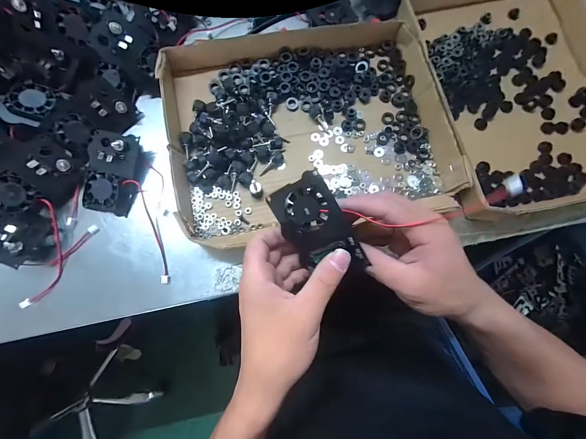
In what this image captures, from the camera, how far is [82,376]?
2.871 ft

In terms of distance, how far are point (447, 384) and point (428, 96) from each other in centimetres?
32.8

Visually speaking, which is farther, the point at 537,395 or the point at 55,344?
the point at 55,344

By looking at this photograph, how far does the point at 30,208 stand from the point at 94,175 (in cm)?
7.0

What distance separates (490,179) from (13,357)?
0.90 m

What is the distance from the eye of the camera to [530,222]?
0.32 m

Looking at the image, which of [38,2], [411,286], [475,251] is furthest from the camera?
[475,251]

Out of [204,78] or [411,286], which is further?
[204,78]

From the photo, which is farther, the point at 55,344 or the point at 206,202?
the point at 55,344

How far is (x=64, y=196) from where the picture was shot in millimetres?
291

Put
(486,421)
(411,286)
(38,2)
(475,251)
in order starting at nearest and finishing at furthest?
(411,286)
(486,421)
(38,2)
(475,251)

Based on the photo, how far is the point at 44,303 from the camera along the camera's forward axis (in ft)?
0.92

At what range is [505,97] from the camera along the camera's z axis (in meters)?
0.34

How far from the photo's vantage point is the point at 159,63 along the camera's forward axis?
0.29m

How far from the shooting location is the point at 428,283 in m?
0.21

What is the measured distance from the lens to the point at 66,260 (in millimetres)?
290

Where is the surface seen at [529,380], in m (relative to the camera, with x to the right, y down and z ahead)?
(0.225, 0.153, 0.248)

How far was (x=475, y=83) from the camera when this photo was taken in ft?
1.11

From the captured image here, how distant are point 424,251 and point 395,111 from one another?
209 mm

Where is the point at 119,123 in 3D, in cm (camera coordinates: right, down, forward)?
(-20.4, -11.3, 30.8)

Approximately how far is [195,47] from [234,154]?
0.14m

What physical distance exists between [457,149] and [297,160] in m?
0.18

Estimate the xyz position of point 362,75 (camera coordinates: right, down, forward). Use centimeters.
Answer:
(9.0, -18.5, 33.6)
